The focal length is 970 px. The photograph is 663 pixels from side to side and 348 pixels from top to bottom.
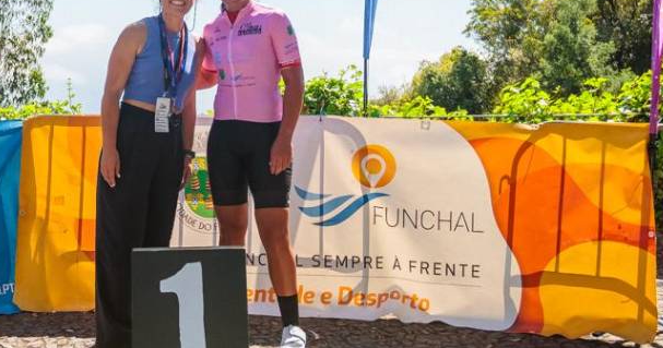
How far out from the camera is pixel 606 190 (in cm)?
610

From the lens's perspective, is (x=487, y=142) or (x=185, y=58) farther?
(x=487, y=142)

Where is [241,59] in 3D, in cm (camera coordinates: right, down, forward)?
(-47, -60, 500)

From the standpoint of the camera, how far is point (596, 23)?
52754mm

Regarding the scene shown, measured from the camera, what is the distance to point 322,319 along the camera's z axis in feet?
20.6

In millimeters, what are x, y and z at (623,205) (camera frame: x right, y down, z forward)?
(1684, 175, 6079)

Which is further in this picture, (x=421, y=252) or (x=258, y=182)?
(x=421, y=252)

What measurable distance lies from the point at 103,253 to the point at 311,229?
5.70ft

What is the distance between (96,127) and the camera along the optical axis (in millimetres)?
6149

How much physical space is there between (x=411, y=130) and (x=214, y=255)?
2.52 metres

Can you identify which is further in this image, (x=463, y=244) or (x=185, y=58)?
(x=463, y=244)

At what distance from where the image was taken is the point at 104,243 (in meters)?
5.00

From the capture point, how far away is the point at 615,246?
606cm

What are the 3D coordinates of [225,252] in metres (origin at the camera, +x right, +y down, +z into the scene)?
(-0.46, 0.34, 4.14)

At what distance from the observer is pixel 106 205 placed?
16.3 ft

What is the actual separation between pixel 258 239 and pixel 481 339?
1605 mm

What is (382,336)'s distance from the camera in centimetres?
591

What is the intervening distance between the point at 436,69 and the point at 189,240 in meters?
65.6

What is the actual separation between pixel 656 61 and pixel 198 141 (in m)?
2.88

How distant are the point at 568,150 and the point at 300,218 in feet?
5.53

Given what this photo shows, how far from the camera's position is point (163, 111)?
4.84m
